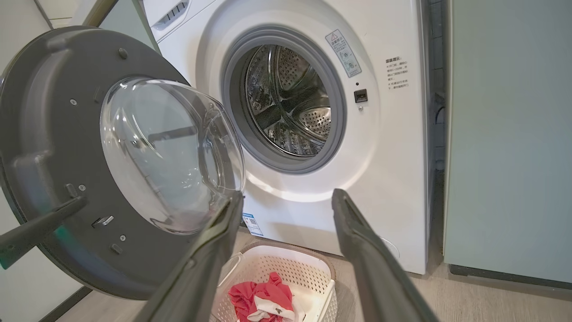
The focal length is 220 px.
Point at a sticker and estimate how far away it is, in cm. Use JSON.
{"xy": [343, 53], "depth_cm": 37.8}
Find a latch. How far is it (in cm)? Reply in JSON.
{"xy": [103, 220], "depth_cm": 21.9}
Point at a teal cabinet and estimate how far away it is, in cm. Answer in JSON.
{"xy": [509, 134], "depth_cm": 31.3}
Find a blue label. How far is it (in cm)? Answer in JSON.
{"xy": [252, 223], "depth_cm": 81.8}
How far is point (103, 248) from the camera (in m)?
0.214
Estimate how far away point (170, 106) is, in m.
0.303
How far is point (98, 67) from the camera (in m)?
0.241
